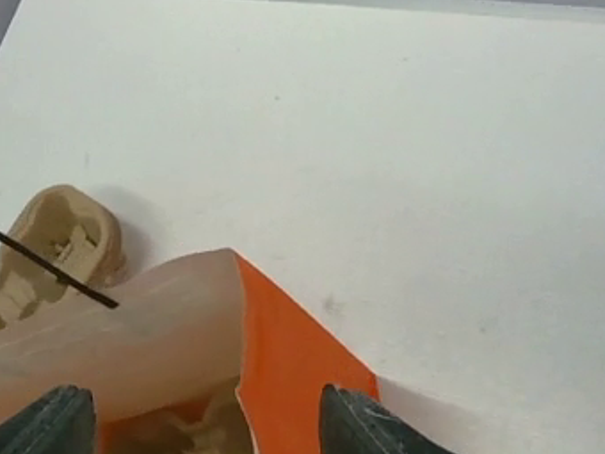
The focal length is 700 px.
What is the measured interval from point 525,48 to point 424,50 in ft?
0.248

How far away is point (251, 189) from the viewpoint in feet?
1.947

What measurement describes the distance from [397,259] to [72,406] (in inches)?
16.97

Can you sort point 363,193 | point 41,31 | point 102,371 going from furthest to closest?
1. point 41,31
2. point 363,193
3. point 102,371

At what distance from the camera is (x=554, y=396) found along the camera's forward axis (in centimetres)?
46.4

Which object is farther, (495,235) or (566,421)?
(495,235)

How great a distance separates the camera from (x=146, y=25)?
2.309 feet

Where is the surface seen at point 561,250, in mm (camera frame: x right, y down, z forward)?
(172, 17, 497)

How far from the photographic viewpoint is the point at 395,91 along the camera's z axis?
22.94 inches

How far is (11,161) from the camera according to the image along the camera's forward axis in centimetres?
70.2

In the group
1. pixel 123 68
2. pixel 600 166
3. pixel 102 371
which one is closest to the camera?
pixel 102 371

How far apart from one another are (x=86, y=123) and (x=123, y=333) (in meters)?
0.413

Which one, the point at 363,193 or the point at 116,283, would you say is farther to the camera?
the point at 116,283

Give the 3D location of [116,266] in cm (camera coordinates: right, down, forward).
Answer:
(-15.7, 3.3, 57.7)

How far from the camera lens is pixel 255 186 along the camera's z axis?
59.4 centimetres

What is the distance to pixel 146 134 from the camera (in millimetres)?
653

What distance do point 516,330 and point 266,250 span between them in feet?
0.649

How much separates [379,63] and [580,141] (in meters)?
0.169

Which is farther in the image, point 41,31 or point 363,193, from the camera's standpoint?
point 41,31

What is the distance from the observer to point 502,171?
53.0 centimetres

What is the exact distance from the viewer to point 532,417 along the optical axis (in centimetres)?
46.3

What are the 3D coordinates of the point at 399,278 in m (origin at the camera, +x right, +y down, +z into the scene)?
(0.069, 0.038, 0.525)

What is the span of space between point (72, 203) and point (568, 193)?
0.380 m
